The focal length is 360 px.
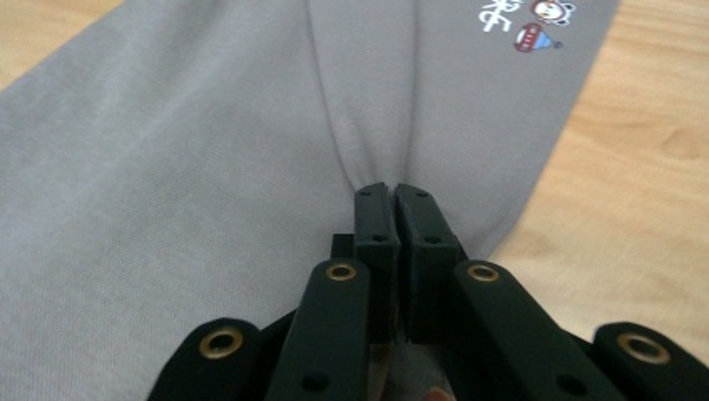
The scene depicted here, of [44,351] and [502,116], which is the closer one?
[44,351]

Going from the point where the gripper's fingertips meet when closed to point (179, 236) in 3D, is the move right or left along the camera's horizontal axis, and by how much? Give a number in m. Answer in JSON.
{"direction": "left", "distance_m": 0.055}

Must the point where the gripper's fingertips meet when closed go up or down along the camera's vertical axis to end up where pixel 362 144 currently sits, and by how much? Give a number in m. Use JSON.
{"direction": "up", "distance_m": 0.024}

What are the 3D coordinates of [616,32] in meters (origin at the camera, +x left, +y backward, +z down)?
(-0.119, -0.163, -0.076)

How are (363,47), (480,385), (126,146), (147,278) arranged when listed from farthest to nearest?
(363,47), (126,146), (147,278), (480,385)

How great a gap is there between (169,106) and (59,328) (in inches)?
3.06

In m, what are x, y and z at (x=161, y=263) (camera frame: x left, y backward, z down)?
(0.049, -0.092, 0.016)

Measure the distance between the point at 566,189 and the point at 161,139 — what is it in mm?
136

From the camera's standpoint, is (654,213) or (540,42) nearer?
(654,213)

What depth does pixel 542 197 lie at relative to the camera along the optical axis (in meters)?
0.122

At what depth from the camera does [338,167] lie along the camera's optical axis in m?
0.109

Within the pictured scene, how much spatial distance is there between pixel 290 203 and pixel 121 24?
0.133m

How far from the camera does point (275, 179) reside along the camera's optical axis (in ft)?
0.347

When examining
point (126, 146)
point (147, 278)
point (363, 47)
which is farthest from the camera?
point (363, 47)

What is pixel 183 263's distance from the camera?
0.092 meters

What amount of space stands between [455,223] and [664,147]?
9.6 centimetres

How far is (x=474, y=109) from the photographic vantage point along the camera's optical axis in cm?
12.6

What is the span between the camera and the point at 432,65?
0.461 feet

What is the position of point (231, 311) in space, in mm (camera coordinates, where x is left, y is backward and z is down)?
(29, -86, 27)

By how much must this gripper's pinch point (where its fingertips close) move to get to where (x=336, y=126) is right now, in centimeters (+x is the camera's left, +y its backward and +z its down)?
(1.4, -0.5, -3.0)

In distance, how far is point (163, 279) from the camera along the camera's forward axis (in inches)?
3.54

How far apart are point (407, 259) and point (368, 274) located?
0.045 ft

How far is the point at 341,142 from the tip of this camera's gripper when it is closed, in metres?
0.027

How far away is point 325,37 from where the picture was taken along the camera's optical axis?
0.491ft

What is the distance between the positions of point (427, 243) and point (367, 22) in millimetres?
119

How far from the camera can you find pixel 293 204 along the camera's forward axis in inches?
3.95
